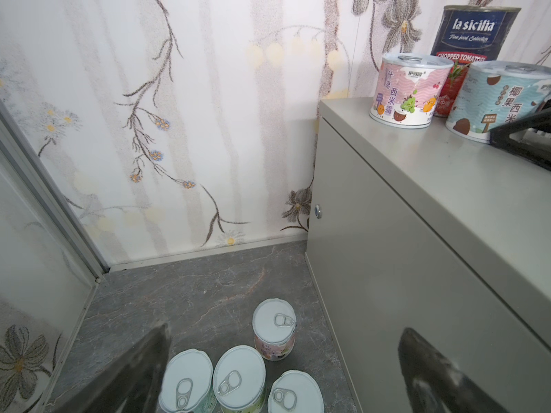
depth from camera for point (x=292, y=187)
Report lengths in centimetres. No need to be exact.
Approximately 58 centimetres
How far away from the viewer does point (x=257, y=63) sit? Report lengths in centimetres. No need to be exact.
Approximately 41 centimetres
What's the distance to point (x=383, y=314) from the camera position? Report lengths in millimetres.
Approximately 251 millimetres
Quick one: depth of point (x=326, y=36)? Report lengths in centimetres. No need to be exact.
Approximately 41 centimetres
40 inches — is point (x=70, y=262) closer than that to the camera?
Yes
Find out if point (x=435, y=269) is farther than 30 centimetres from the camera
No
